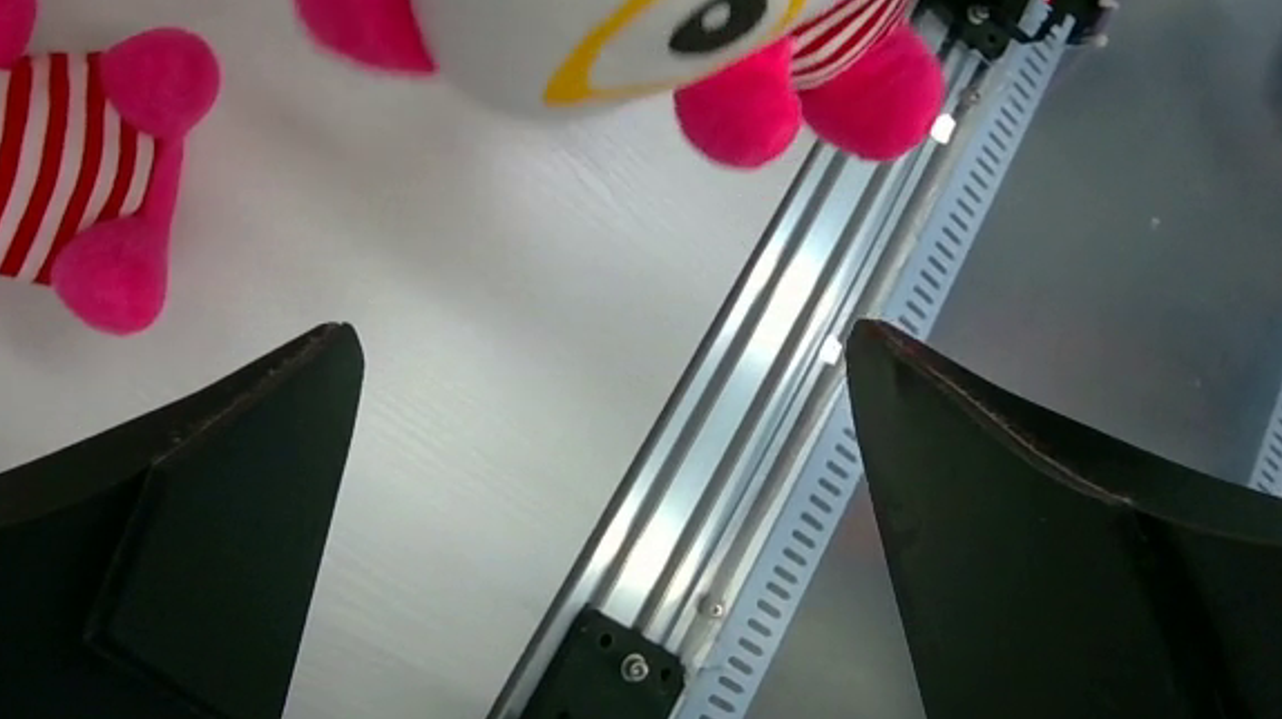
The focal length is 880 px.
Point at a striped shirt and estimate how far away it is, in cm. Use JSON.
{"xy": [43, 164], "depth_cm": 28.8}
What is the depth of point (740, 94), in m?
0.212
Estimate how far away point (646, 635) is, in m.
0.446
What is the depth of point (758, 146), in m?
0.218
